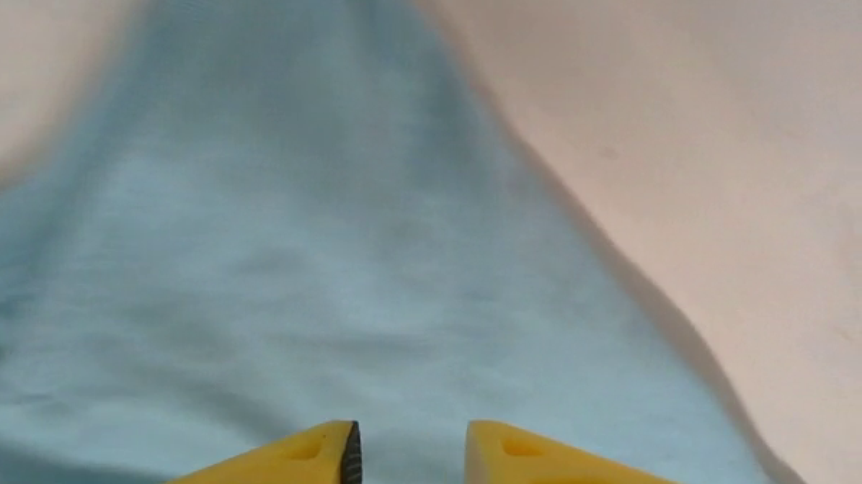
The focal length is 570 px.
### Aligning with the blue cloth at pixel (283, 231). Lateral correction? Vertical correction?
Left 0.034 m and up 0.008 m

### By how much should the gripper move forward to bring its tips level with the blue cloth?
About 0.069 m

